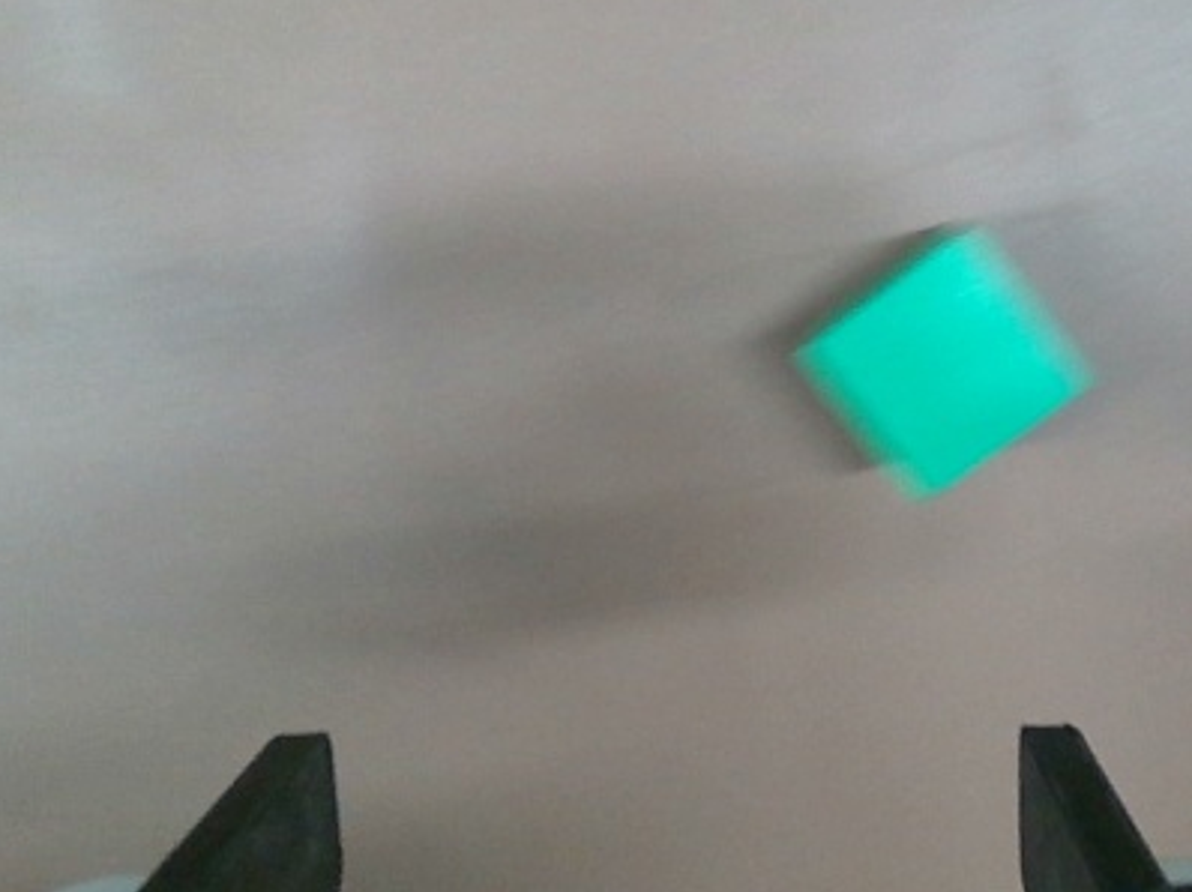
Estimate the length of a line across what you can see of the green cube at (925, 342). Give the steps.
Actual span ≈ 5.0 cm
Opposite edges: (880, 284), (1005, 445)
Apparent span = √((1005 - 880)² + (445 - 284)²) = 204 px
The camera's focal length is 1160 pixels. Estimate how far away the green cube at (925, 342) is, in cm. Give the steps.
Distance from the camera = focal length × actual span / apparent span = 1160 × 5.0 / 204 = 28.4 cm
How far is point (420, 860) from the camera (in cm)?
36.6
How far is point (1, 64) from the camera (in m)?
0.341
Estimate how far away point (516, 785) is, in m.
0.360
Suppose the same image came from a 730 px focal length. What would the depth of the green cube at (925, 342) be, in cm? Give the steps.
Distance from the camera = focal length × actual span / apparent span = 730 × 5.0 / 204 = 17.9 cm
